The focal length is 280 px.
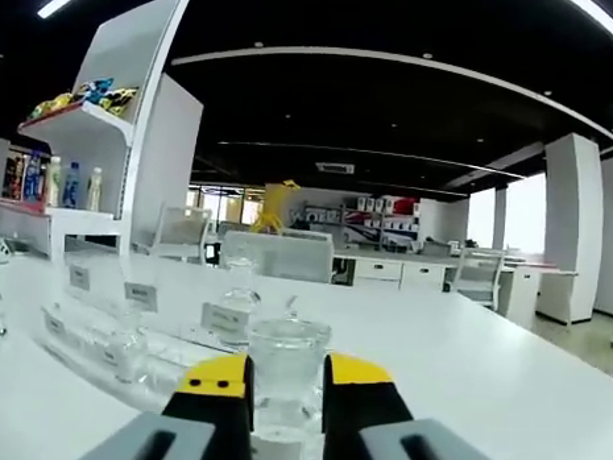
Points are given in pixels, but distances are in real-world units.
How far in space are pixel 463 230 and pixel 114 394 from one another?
5.667m

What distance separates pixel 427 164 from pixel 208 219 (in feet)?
13.988

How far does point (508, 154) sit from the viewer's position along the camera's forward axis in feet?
12.761

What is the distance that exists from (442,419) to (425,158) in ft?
16.777

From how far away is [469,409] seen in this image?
24.0 cm

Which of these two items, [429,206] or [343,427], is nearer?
[343,427]

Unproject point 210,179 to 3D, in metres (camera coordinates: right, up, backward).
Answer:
(-1.908, 0.993, -5.227)

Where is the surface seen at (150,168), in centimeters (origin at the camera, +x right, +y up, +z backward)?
(-172.4, 68.3, -268.5)

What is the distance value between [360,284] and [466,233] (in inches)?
145.63

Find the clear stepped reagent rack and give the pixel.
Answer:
[88,340]

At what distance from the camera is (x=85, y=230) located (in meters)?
0.744

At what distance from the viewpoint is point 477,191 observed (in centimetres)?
473.9

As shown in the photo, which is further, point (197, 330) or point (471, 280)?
point (471, 280)

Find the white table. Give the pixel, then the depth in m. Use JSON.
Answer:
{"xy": [492, 392], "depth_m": 0.267}

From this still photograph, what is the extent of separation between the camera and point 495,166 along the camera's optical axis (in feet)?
14.077

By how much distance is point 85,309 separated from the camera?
9.93 inches

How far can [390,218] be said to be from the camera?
16.411 feet

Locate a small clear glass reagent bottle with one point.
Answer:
(288, 411)

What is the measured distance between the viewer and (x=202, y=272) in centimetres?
94.0

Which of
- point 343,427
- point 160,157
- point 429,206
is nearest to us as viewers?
point 343,427
